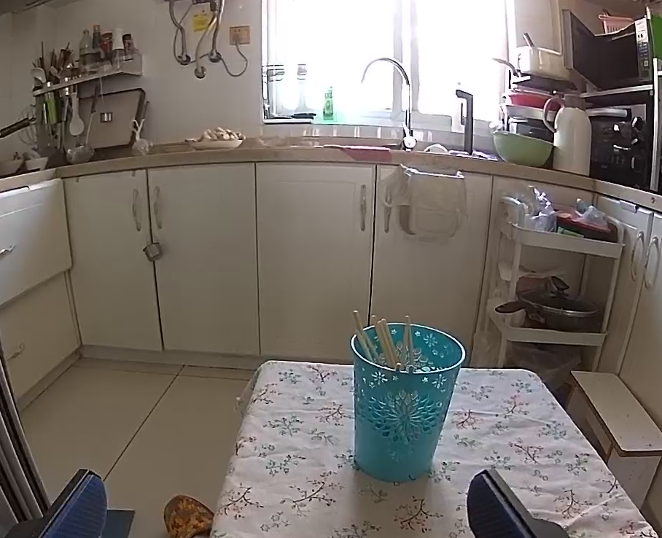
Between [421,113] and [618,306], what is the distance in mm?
1140

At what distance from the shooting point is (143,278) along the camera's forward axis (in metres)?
1.47

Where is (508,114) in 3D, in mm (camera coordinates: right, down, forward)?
(696, -626, 1597)

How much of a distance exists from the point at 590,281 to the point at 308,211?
3.084 feet

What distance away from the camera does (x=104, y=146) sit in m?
1.69

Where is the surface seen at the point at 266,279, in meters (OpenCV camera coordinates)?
(-0.211, 0.033, 1.463)

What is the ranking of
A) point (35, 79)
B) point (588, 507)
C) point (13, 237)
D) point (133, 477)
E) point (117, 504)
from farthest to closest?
1. point (35, 79)
2. point (13, 237)
3. point (133, 477)
4. point (117, 504)
5. point (588, 507)

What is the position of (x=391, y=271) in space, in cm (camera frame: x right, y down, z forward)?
(19.2, 0.5, 142.8)

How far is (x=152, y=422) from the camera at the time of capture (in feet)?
4.05

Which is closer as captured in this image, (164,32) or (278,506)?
(278,506)

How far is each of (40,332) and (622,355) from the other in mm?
1857

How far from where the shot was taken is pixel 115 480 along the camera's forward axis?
3.185 feet

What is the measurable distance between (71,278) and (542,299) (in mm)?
1598

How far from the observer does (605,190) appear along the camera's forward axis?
48.17 inches

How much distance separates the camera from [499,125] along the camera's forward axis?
180.4 centimetres

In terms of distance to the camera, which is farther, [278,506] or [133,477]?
[133,477]

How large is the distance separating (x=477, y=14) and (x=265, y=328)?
5.471ft

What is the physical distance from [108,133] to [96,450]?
130.0 cm

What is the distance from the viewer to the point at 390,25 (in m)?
1.77

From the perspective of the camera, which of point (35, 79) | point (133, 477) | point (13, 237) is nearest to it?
point (133, 477)

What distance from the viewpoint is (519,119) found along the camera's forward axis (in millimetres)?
1571

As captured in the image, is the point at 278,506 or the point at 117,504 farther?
the point at 117,504

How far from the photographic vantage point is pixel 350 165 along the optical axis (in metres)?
1.35
